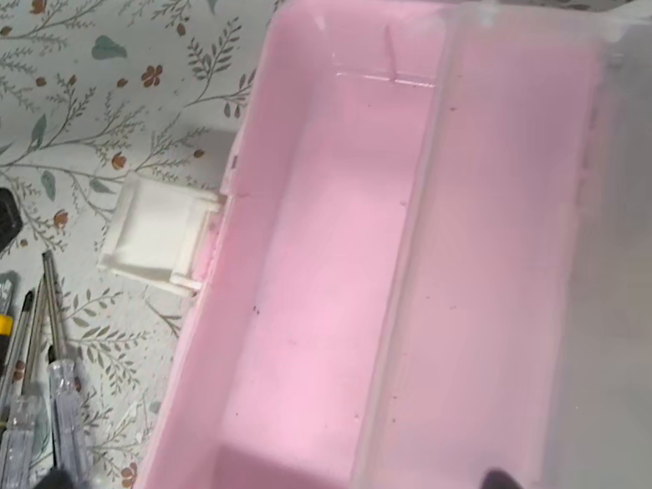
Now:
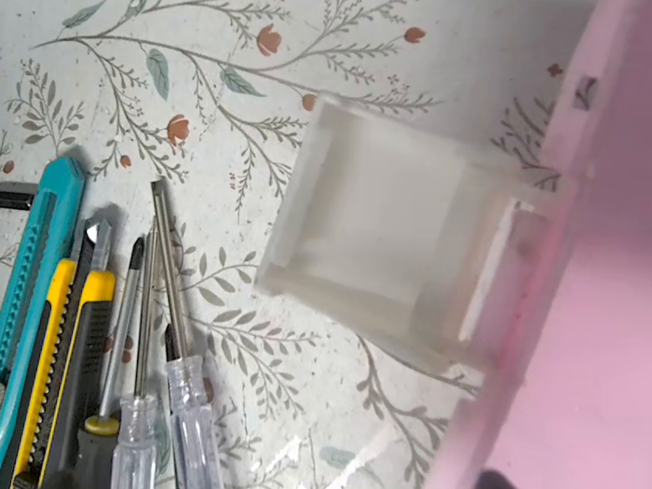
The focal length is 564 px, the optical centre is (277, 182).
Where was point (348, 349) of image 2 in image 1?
[166, 337]
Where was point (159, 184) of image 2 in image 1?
[46, 254]
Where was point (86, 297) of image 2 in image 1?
out of view
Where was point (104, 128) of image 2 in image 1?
hidden
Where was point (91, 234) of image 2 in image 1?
out of view
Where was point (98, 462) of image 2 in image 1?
out of view
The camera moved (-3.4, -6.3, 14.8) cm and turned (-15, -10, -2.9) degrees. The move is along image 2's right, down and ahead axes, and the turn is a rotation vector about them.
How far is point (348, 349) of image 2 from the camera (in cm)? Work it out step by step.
Match in image 1: (166, 337)
Lens distortion: small, but non-square pixels can throw off triangulation
Estimated depth ≈ 20.4 cm
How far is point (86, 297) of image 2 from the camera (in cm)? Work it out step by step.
Match in image 1: out of view, so can't triangulate
Estimated depth ≈ 24.2 cm
